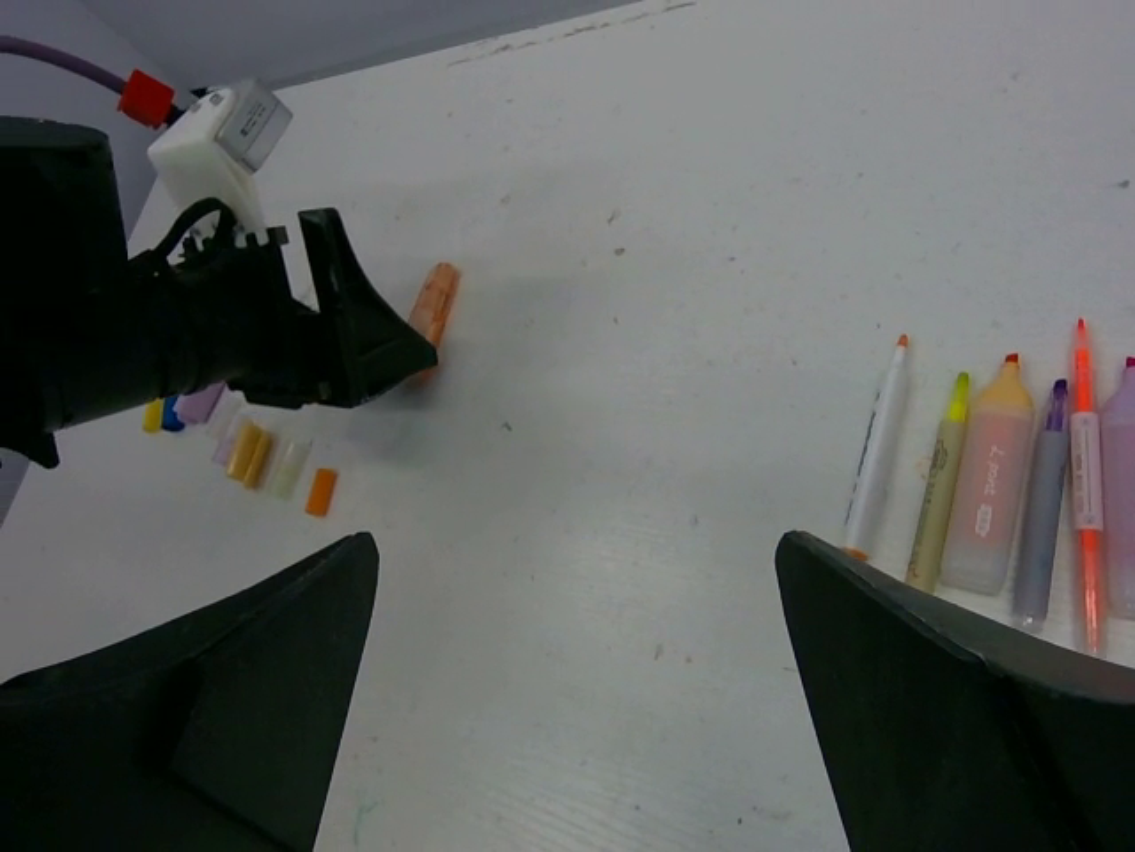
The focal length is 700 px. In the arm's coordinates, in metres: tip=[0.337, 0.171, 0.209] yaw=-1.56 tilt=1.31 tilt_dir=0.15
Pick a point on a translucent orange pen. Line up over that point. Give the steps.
Translucent orange pen: at (1086, 421)
Going straight down, the gripper lands at: (773, 630)
Error right in the image ≈ 0.135 m
Error up in the image ≈ 0.073 m
Image right, in the arm's axes = (cos(yaw), sin(yaw)) = (cos(-1.56), sin(-1.56)) = (0.011, -1.000)
Image up, in the arm's axes = (-sin(yaw), cos(yaw)) = (1.000, 0.011)
Move = error right * image right + error up * image up = 0.135 * (0.011, -1.000) + 0.073 * (1.000, 0.011) = (0.074, -0.134) m
Goal = tip + move = (0.337, 0.171) + (0.074, -0.134) = (0.411, 0.037) m
Distance to move = sqrt(0.074^2 + (-0.134)^2) = 0.153 m
Lined up before moving (within 0.02 m)? 0.153 >= 0.02, so no
